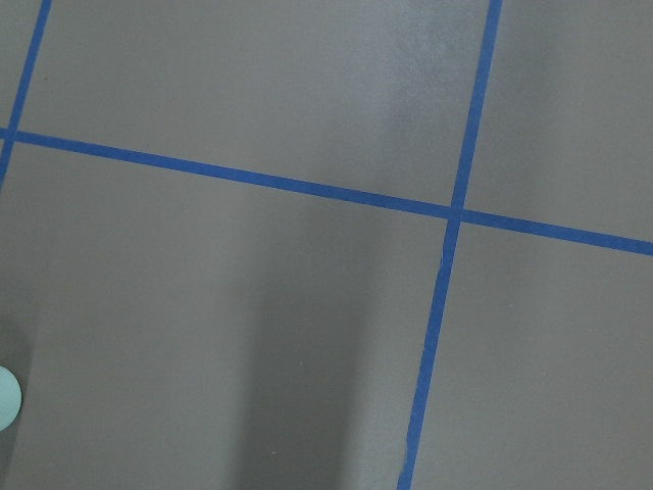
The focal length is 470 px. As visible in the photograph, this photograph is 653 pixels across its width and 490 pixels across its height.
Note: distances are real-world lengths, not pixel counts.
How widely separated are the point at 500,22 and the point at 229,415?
397 millimetres

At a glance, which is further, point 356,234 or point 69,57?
point 69,57

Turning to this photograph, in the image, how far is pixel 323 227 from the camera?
1.292 feet

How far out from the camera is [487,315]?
0.38 m

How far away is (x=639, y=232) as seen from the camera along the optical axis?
36.7cm

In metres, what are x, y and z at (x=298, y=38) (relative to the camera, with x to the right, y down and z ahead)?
(-0.025, -0.178, 0.409)

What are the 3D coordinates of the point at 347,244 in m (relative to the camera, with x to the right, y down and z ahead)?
(0.017, 0.001, 0.391)

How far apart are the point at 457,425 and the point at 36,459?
35.8 cm

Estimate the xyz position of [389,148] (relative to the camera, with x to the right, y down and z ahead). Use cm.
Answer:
(5.2, -7.9, 39.3)

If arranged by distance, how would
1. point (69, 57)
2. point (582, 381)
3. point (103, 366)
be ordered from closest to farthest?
point (582, 381)
point (103, 366)
point (69, 57)

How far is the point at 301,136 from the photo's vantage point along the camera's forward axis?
401 mm

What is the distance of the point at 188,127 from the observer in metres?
0.41

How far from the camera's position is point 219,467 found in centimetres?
38.8

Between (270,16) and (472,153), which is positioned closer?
(472,153)

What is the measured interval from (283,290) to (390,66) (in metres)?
0.21

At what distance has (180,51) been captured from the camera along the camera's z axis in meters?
0.42

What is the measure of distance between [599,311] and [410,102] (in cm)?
22.4

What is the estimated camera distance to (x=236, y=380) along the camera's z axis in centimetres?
39.2

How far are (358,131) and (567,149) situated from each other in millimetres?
169

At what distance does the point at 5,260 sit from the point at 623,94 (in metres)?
0.55

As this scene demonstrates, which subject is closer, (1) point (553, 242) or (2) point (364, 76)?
(1) point (553, 242)

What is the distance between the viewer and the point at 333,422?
0.38 m

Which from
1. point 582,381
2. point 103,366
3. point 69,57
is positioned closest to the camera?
point 582,381
